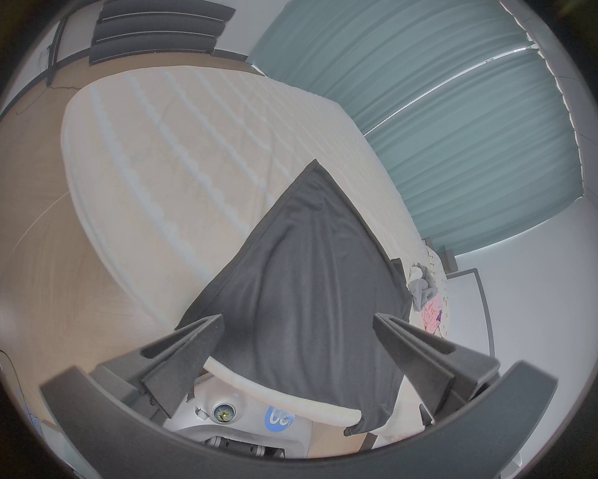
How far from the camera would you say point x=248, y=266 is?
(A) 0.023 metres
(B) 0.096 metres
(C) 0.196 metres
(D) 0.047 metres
C
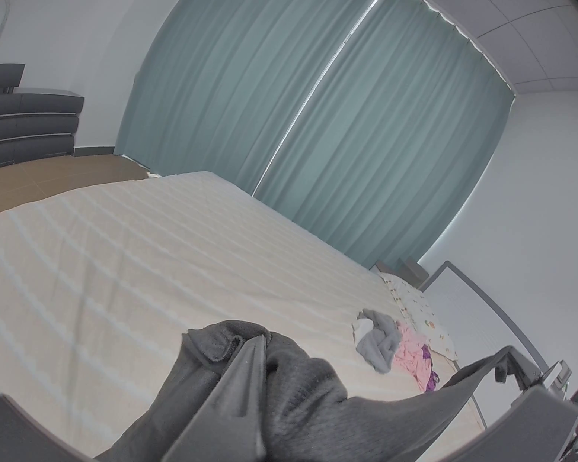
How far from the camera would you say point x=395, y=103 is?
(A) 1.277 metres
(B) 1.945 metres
A
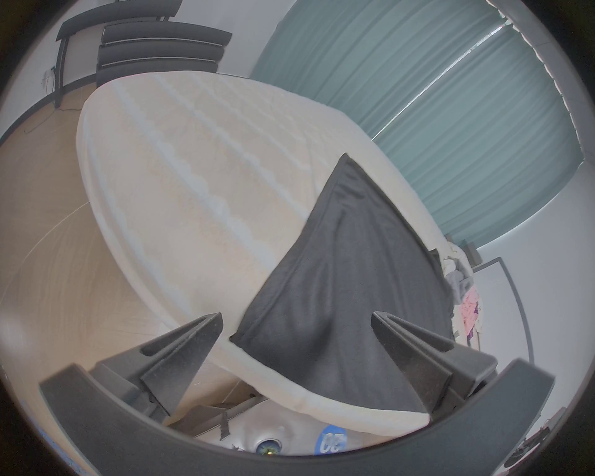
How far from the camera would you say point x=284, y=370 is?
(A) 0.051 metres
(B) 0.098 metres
B
